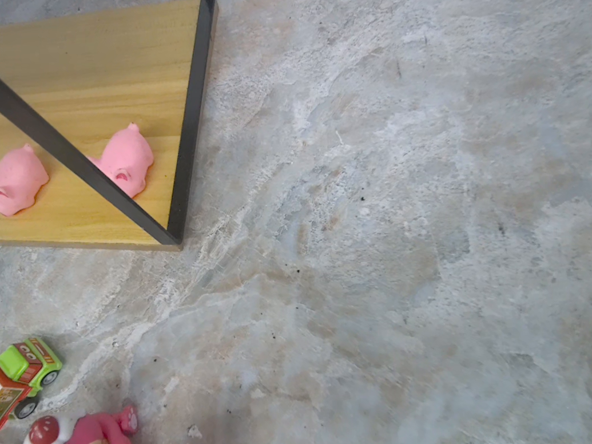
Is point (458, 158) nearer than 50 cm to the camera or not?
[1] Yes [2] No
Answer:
1
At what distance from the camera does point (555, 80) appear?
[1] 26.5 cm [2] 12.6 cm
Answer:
1
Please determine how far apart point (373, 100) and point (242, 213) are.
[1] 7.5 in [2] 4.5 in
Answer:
2
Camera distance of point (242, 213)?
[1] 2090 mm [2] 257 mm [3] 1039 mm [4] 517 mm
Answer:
2
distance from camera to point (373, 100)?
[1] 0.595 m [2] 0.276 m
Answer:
2
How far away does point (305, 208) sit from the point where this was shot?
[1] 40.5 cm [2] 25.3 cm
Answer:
2
